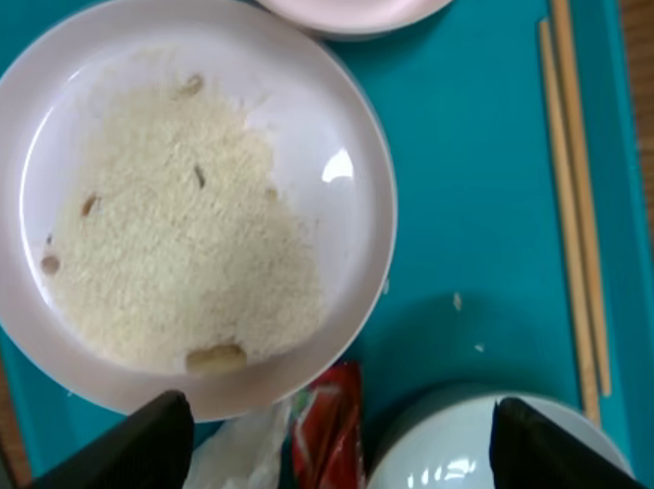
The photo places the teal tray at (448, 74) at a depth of 22.8 cm.
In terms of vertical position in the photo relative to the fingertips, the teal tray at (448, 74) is further up.
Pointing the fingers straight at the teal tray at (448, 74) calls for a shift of 4.9 cm to the right and 4.4 cm up.
